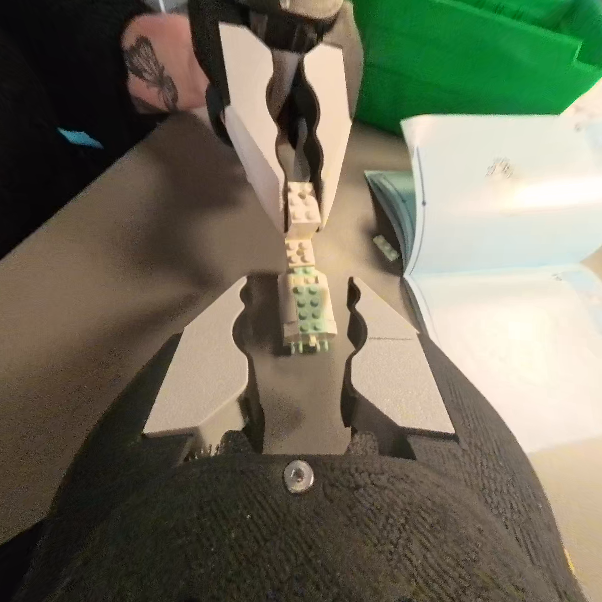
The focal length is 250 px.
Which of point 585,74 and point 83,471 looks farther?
point 585,74

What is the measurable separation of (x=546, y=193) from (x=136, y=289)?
29.8 cm

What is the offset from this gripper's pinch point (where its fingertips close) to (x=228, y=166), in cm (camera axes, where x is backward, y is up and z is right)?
(-7.6, 10.9, -6.5)

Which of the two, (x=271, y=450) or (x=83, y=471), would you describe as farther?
(x=271, y=450)

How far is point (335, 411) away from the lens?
148 millimetres

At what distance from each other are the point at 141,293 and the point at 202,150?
0.494 ft

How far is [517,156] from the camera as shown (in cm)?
18.6

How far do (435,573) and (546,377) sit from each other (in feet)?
0.648

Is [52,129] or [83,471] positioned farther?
[52,129]

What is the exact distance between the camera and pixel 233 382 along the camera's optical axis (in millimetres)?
74

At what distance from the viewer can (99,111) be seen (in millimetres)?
239

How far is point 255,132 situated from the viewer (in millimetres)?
125

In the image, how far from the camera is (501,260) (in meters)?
0.204

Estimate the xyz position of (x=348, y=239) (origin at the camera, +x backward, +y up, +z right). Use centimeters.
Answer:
(-20.8, 5.1, 3.9)

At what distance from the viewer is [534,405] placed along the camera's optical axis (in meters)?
0.162

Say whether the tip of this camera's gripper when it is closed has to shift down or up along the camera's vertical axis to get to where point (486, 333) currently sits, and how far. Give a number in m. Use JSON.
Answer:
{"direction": "down", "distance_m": 0.037}

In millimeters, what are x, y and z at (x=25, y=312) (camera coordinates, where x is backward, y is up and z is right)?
(-151, -7, -164)

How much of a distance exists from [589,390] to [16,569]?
324 millimetres

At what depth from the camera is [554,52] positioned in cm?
18.9

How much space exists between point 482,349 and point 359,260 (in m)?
0.106

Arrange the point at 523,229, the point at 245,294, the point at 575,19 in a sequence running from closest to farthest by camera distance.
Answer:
the point at 245,294
the point at 523,229
the point at 575,19

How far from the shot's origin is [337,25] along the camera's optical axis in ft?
0.468

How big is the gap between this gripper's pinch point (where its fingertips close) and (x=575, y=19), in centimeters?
42.2

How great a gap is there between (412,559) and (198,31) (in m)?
0.199

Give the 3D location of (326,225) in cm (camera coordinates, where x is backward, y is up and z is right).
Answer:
(-21.2, 6.3, 2.2)

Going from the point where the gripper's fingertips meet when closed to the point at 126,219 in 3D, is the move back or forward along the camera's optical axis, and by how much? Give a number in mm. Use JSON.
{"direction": "forward", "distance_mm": 36}

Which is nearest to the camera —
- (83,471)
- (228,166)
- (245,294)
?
(83,471)
